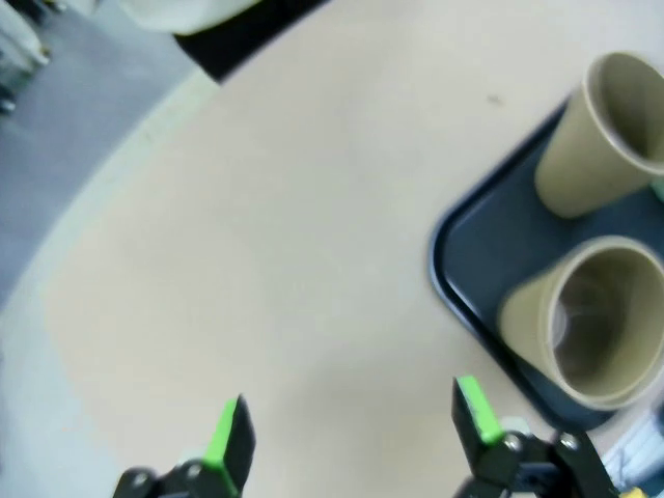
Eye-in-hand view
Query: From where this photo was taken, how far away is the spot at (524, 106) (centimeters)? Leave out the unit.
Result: 32.5
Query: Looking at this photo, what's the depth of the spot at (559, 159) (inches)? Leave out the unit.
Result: 9.5
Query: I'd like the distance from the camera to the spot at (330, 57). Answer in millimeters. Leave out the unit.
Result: 379
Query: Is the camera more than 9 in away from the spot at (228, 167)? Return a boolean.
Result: True
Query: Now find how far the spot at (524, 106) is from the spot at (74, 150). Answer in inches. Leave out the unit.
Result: 80.0
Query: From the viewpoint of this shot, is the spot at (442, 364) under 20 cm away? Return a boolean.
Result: False
